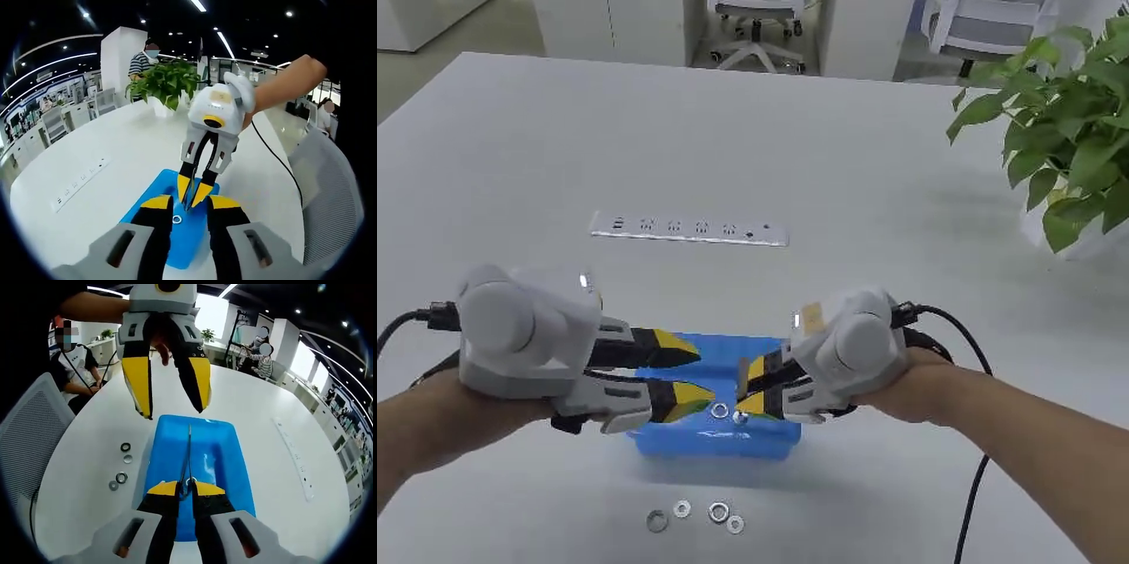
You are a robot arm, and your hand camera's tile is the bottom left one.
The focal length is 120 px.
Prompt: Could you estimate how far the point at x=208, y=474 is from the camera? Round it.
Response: 7in.

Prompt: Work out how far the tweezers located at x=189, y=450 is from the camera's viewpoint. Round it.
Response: 8in.

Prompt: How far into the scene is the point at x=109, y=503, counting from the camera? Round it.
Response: 5in.

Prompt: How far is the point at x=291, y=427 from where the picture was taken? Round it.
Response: 13in.

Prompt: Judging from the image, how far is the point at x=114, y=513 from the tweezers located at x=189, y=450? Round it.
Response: 6in.

